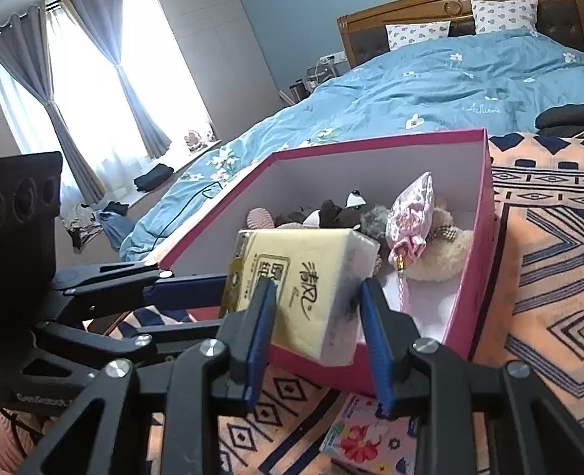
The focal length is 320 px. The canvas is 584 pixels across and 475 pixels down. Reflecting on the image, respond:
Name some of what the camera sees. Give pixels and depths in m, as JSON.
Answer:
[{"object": "tissue pack", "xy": [300, 284], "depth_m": 0.123}]

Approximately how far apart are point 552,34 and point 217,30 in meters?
2.540

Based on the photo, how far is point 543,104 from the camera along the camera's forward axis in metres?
0.674

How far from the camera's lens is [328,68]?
227.7cm

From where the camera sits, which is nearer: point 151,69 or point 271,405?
point 271,405

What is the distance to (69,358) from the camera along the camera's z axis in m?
0.108

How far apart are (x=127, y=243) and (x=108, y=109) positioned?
1.626 meters

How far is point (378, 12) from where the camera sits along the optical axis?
5.581 ft

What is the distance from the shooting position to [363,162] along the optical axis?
0.364 metres

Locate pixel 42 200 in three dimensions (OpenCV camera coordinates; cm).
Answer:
(-14.0, -1.6, 13.5)

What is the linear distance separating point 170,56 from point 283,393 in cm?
267.2

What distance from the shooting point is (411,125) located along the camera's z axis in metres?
0.805

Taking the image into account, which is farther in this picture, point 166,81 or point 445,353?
point 166,81

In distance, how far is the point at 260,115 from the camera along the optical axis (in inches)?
107.71

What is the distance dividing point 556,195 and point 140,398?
0.413 m

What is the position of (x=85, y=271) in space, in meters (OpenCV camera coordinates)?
(-0.134, 0.025, 0.174)

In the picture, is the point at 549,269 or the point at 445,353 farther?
the point at 549,269

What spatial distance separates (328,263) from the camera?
117 millimetres
